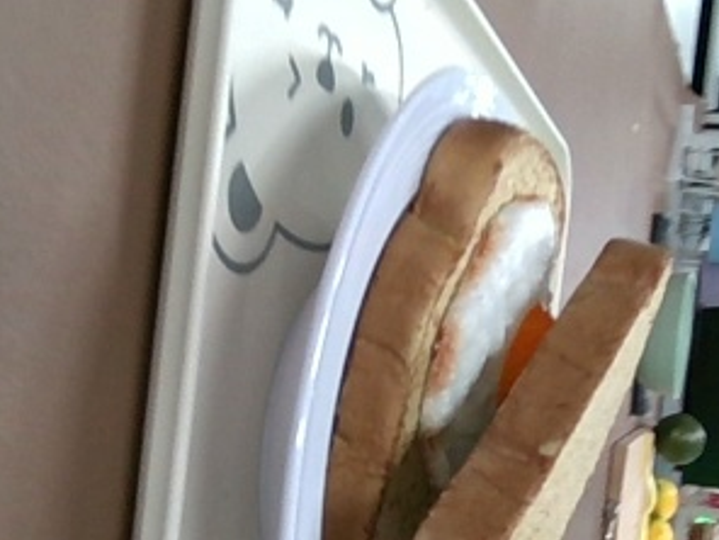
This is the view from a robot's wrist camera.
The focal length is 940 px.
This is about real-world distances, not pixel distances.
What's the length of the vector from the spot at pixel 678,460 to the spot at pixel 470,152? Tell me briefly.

approx 42.2 inches

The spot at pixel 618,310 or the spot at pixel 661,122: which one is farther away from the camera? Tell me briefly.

It's the spot at pixel 661,122.

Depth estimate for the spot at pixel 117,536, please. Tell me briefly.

The depth is 7.7 inches.

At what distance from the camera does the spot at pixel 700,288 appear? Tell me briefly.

Maybe 49.6 inches.

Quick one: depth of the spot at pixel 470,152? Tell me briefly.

9.6 inches, roughly.

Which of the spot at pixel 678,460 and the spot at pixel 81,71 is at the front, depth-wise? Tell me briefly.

Closer: the spot at pixel 81,71

